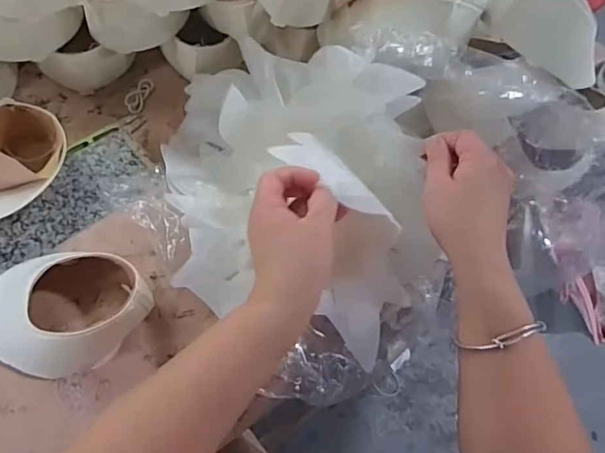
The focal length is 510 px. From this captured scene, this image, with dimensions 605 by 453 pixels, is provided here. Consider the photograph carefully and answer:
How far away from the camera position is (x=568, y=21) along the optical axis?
16.83 inches

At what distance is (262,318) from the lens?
0.347 metres

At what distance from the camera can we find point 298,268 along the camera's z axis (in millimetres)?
362

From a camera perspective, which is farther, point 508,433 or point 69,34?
point 69,34

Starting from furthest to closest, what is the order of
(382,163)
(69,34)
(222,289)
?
(69,34) → (382,163) → (222,289)

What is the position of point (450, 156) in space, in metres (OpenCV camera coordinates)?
(0.121, -0.057, 0.430)

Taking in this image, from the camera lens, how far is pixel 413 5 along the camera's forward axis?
1.406 feet

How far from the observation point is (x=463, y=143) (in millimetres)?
428

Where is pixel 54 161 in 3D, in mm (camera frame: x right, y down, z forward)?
(-238, -62, 477)

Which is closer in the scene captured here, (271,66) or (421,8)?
(421,8)

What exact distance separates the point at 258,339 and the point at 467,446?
0.191m

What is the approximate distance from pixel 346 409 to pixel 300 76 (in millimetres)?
876

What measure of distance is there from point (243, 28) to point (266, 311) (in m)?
0.312

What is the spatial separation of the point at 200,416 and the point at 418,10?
355 millimetres

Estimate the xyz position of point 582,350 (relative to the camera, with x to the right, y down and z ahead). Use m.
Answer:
(0.625, 0.279, 1.174)

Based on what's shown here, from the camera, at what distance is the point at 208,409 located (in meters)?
0.316

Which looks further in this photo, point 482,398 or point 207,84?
point 207,84

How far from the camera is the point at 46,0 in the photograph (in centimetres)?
44.9

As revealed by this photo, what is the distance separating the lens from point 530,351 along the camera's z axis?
38.0 cm

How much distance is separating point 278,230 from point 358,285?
99 millimetres

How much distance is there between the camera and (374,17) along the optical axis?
44.3cm

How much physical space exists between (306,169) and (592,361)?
105.6 cm

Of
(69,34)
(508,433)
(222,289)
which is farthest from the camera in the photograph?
(69,34)
